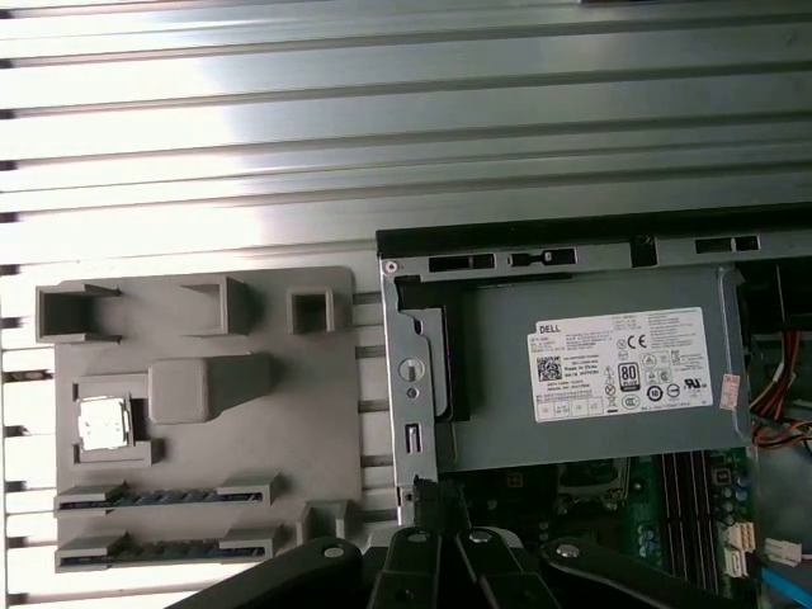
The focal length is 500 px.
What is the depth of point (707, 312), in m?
0.215
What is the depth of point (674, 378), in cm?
21.4
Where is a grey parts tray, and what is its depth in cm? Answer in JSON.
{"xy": [221, 374], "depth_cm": 24.6}
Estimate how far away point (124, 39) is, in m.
0.383
